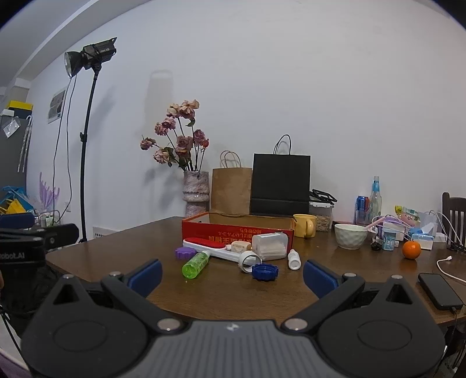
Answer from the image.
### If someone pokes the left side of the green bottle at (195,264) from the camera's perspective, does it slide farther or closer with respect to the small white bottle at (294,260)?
closer

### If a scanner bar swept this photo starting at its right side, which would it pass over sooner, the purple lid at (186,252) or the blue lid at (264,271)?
the blue lid

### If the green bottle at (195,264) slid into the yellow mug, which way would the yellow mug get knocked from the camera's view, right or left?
right

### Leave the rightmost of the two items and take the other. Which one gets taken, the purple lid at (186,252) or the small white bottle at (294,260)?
the purple lid

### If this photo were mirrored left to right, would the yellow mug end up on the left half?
yes

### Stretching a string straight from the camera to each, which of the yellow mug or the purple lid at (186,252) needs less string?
the purple lid

